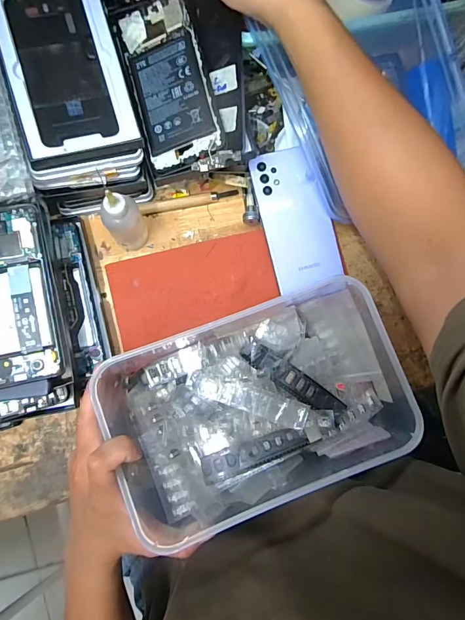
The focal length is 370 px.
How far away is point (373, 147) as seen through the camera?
30.0 centimetres

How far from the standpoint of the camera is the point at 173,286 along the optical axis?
0.398 m

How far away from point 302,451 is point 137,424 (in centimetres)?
15.9

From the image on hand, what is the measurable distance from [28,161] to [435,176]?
331 millimetres

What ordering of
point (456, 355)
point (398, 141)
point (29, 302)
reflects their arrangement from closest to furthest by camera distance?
point (456, 355) < point (398, 141) < point (29, 302)

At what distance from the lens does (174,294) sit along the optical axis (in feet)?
1.303

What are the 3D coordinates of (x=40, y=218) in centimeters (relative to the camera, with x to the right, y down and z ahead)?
(-17.7, -8.4, 34.2)

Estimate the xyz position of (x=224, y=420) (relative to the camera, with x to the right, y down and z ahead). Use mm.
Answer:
(-7, 101, 338)

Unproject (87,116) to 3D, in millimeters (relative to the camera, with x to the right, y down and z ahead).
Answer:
(-130, -173, 332)

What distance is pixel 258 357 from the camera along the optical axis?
0.348 metres

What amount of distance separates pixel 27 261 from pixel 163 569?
398 mm

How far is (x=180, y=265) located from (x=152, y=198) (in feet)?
0.265

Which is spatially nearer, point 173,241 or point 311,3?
point 311,3

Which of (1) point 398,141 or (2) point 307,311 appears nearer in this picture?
(1) point 398,141

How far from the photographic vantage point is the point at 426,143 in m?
0.287

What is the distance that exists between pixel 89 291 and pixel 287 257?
0.686ft

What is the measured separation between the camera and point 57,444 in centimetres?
37.2

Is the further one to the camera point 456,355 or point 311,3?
point 311,3

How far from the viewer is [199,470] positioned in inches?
13.24

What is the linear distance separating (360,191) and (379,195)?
1.8 cm

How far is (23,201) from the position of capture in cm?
34.9

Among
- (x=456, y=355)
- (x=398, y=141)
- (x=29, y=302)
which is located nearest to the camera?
(x=456, y=355)

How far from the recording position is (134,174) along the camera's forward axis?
36.5 centimetres
